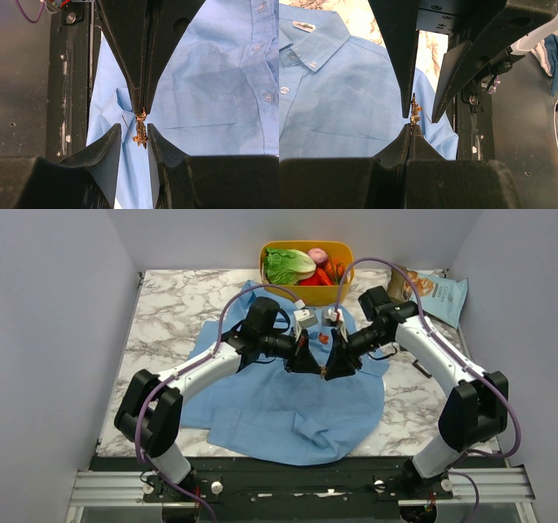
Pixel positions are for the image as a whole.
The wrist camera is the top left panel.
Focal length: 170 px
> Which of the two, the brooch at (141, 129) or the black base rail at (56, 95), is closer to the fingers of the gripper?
the brooch
